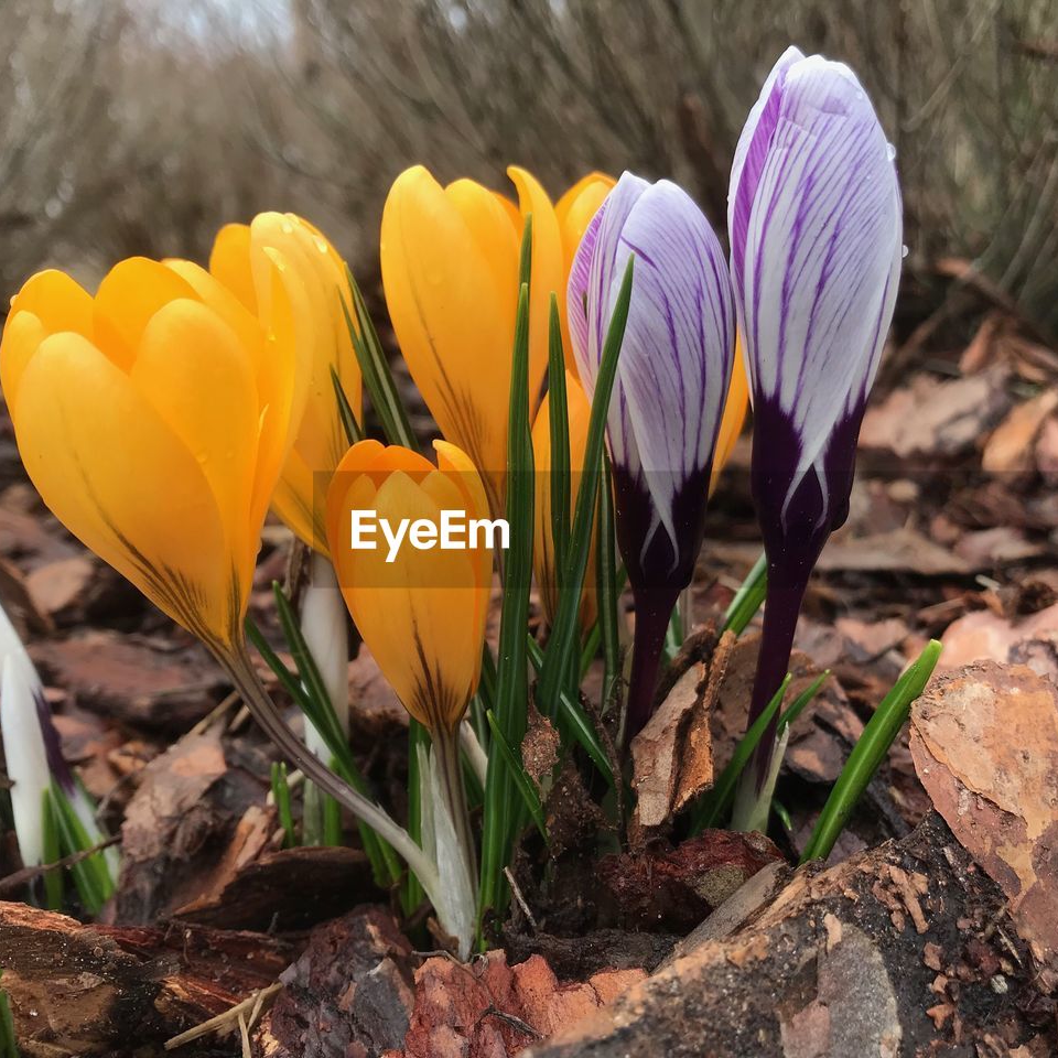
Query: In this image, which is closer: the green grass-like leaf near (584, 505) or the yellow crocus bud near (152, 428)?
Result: Pretty sure it's the yellow crocus bud.
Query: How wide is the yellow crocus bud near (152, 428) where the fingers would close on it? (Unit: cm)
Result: Looks like 2.7 centimetres.
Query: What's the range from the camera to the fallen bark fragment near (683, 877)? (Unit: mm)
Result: About 165 millimetres from the camera.
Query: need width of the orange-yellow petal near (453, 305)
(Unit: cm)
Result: I'd put it at 1.3 centimetres.
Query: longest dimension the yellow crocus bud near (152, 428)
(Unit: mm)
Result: I'd say 39 millimetres.
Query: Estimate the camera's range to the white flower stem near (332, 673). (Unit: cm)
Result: Approximately 18.4 centimetres.
